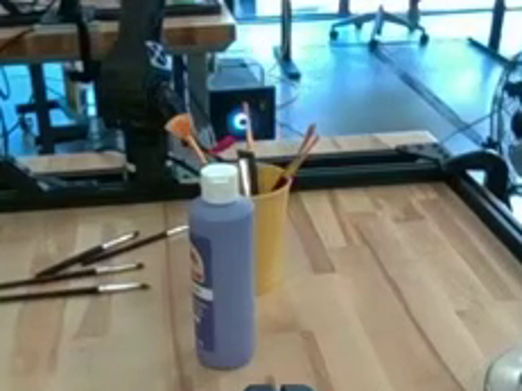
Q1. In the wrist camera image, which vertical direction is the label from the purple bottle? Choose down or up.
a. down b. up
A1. a.

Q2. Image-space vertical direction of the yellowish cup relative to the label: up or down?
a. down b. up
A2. b.

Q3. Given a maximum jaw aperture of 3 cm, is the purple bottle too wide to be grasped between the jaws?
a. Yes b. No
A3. a.

